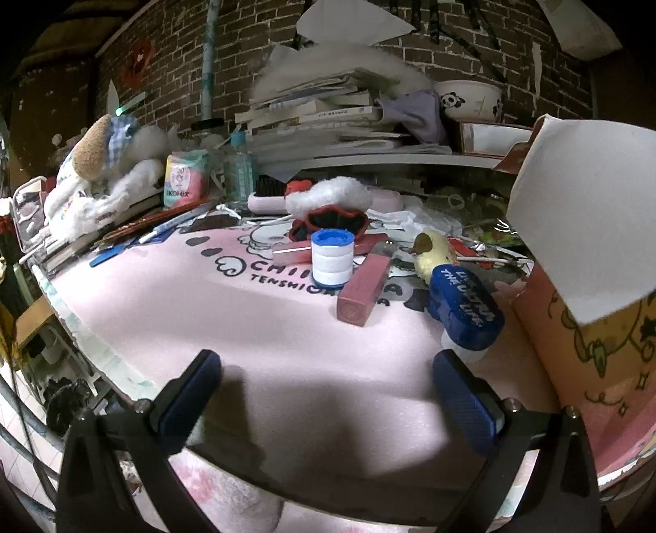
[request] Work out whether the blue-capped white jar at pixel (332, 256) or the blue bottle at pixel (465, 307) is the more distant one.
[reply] The blue-capped white jar is further.
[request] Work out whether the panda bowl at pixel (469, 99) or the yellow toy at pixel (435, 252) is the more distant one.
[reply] The panda bowl is further.
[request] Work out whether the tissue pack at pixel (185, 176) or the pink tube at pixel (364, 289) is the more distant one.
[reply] The tissue pack is further.
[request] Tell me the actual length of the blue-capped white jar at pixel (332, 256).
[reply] About 4.2 cm.
